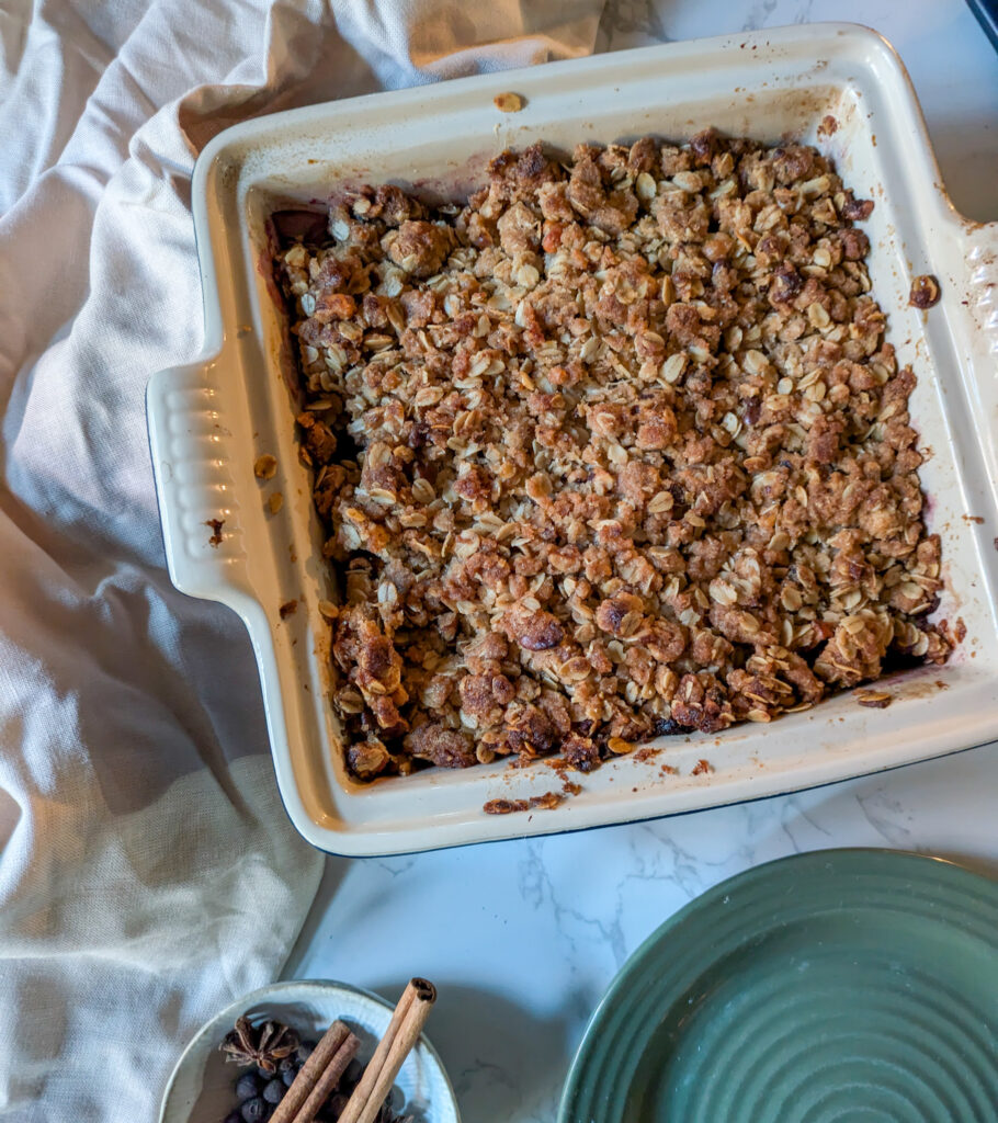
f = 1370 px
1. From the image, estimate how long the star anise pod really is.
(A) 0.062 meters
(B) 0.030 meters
B
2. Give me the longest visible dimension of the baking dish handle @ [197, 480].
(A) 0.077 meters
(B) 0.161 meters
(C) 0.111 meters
A
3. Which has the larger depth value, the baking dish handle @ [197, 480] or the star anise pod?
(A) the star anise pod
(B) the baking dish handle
A
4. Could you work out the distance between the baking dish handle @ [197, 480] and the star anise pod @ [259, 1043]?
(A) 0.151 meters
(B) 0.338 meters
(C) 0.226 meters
C
